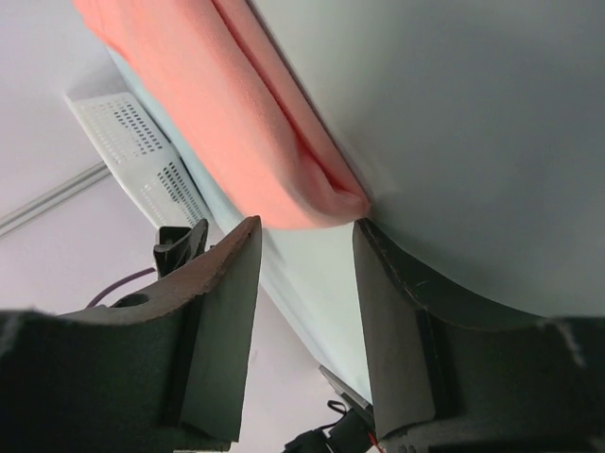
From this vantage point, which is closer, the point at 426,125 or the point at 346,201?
the point at 426,125

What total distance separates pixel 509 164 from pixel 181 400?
8.7cm

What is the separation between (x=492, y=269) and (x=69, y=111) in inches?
25.77

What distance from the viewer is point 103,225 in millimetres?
856

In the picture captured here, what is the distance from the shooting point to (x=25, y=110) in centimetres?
50.9

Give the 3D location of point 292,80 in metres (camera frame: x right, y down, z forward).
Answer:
(-0.007, -0.057, 0.134)

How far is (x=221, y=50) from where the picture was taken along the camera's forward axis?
0.131 meters

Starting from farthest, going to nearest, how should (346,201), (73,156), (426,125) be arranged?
(73,156), (346,201), (426,125)

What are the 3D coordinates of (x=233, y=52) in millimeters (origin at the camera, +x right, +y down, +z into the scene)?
(-28, -66, 131)

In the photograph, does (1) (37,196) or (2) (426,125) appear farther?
(1) (37,196)

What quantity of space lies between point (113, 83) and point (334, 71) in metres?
0.582

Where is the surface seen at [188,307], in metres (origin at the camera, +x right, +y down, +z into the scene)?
(-0.023, 0.014, 0.068)

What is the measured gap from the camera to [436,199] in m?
0.114

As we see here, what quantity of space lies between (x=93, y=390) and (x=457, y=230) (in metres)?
0.103

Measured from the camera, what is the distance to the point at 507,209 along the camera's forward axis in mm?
94

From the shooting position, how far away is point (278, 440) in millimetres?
838

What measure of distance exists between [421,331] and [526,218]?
4.6cm

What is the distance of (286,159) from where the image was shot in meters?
0.141

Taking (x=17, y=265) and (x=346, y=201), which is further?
(x=17, y=265)

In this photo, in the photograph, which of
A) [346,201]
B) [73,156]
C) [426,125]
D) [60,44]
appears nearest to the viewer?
[426,125]

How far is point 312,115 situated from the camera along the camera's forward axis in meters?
0.136

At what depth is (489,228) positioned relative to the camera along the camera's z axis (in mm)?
103
